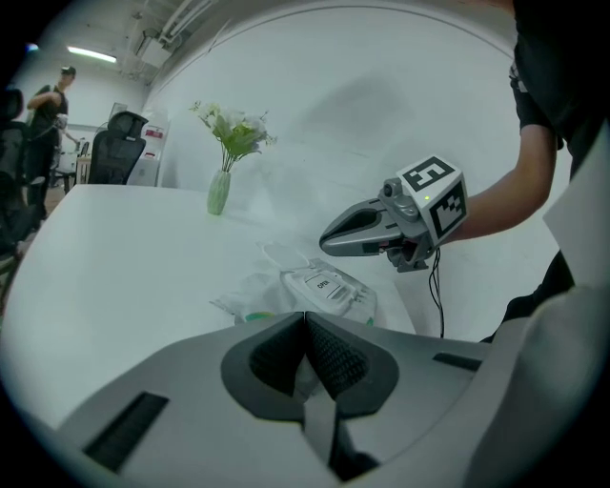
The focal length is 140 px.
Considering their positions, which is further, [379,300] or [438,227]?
[379,300]

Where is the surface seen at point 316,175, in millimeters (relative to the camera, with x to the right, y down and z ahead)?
(35, -232, 469)

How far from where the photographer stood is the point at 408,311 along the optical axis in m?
0.419

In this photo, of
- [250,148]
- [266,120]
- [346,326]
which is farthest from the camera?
[266,120]

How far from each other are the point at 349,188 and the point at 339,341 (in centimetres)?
45.2

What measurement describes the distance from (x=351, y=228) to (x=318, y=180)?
319mm

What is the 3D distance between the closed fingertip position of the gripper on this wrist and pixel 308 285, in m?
0.042

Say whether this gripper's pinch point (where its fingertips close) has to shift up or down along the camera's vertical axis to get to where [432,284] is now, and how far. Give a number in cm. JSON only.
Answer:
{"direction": "down", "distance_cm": 8.5}

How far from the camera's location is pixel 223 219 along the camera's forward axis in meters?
0.382

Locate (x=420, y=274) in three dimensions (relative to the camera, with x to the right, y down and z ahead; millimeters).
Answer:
(371, 101, 392)

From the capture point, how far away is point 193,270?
0.166 meters

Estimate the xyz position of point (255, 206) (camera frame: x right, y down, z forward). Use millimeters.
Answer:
(-213, -154, 576)

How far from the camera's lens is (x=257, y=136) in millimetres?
315

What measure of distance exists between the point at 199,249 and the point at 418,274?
23.07 inches

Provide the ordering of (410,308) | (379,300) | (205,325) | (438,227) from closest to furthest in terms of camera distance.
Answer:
(205,325)
(438,227)
(379,300)
(410,308)

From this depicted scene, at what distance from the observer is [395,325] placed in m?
0.218

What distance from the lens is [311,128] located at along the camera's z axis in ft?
1.459

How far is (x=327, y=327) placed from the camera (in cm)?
8.4

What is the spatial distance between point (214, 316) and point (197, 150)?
104.7cm

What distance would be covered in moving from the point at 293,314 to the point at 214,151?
0.906m

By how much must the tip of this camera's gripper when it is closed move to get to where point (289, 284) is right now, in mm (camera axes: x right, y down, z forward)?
(-26, -11, 34)

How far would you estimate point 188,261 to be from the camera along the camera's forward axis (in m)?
0.177

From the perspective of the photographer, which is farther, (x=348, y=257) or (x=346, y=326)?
(x=348, y=257)

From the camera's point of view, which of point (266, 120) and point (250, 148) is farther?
point (266, 120)

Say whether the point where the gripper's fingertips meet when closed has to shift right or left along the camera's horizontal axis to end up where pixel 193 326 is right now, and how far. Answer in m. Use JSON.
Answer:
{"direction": "left", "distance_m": 0.113}

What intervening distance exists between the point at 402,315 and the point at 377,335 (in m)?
0.272

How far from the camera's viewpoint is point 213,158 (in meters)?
0.637
